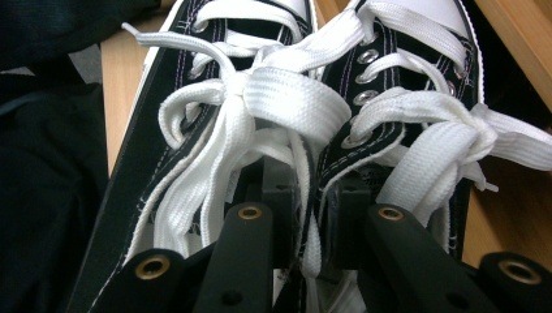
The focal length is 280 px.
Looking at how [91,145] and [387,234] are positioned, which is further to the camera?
[91,145]

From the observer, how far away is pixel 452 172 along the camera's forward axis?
0.258ft

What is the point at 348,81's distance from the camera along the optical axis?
0.338 ft

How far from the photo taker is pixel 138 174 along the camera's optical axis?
0.343 ft

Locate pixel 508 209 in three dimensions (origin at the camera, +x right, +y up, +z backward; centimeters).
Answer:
(25.2, -5.8, -30.4)

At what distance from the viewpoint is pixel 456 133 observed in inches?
3.05

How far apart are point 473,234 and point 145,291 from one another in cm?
34.0

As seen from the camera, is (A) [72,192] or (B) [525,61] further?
(A) [72,192]

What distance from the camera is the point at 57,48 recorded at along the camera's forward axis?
1.199 feet

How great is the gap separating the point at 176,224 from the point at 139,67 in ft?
1.107

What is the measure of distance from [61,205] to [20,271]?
73 millimetres

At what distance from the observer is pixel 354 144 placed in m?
0.089

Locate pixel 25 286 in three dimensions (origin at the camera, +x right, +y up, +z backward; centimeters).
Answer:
(-25.9, -13.5, -29.2)

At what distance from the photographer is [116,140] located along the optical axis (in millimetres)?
329

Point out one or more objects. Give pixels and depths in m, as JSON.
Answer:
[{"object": "dark sleeve", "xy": [46, 163], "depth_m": 0.335}]

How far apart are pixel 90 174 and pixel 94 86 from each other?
6.06 inches

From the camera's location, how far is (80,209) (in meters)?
0.330

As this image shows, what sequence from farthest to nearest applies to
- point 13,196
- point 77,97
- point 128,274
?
point 77,97
point 13,196
point 128,274
